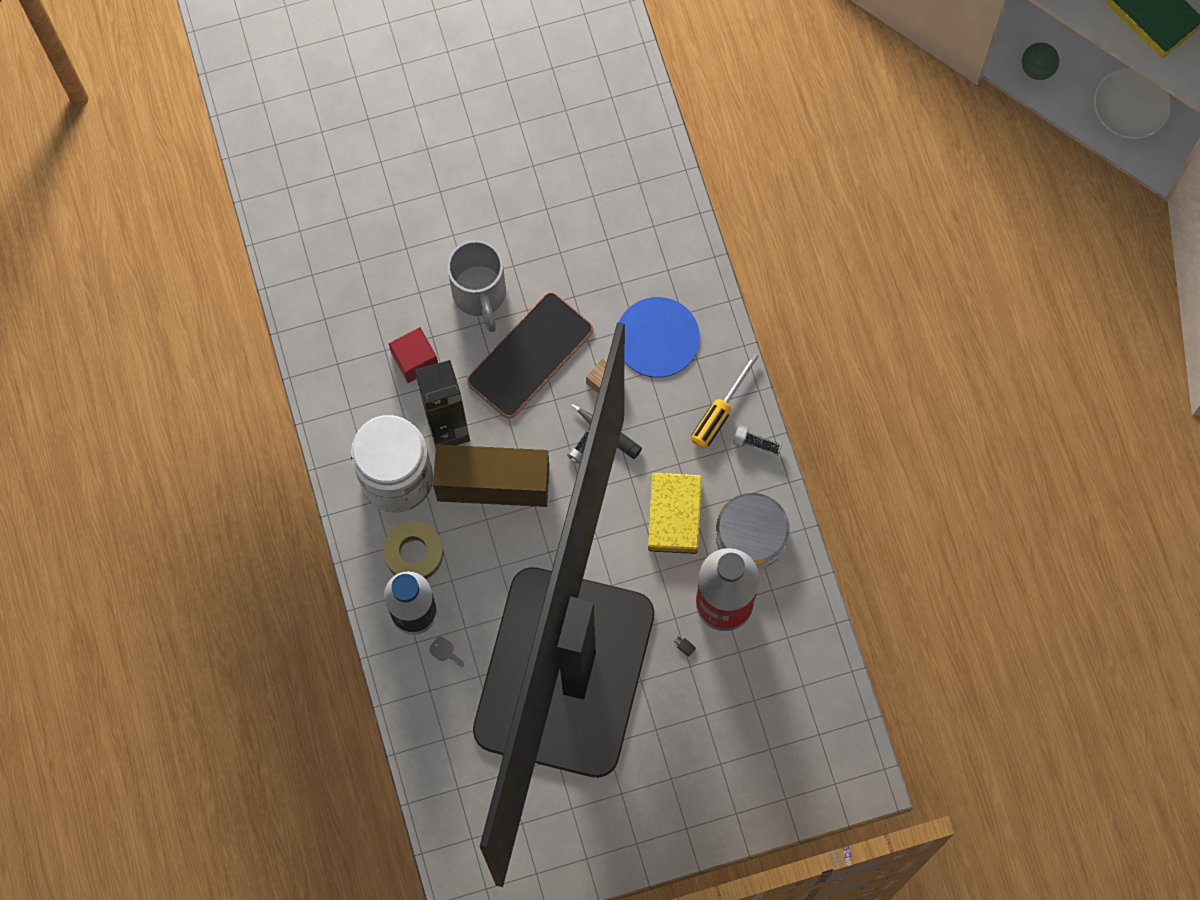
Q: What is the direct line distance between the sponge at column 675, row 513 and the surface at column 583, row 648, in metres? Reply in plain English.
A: The actual distance between the sponge at column 675, row 513 and the surface at column 583, row 648 is close to 0.3 m.
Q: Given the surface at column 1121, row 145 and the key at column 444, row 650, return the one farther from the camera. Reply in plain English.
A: As for the surface at column 1121, row 145 and the key at column 444, row 650, the farther away is the surface at column 1121, row 145.
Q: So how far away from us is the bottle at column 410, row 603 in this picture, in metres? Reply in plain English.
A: Looking through the camera, the bottle at column 410, row 603 is about 2.8 m away.
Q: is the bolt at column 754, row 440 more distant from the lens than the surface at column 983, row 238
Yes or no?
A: no
